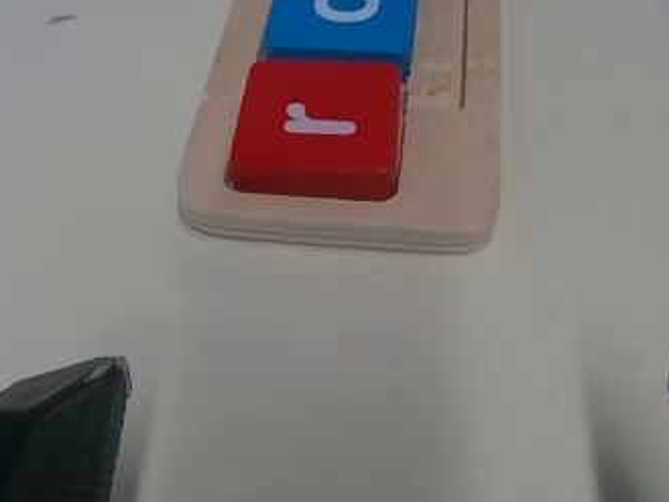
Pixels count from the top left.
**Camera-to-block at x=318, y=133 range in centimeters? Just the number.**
15.0

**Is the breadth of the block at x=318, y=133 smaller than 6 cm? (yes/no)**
yes

